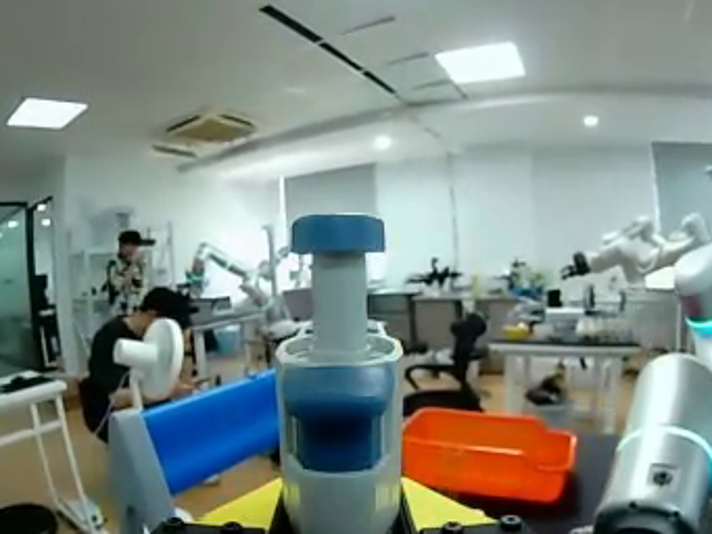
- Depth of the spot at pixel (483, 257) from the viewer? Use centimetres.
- The spot at pixel (483, 257) appears at a camera distance of 524 centimetres.
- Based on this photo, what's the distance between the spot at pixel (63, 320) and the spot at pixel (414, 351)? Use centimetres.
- A string stretched from the spot at pixel (63, 320) to the spot at pixel (414, 351) would measure 378 centimetres.
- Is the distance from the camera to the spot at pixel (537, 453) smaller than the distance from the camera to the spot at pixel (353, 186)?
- Yes.
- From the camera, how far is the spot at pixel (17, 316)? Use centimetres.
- The camera sees the spot at pixel (17, 316) at a depth of 449 centimetres.
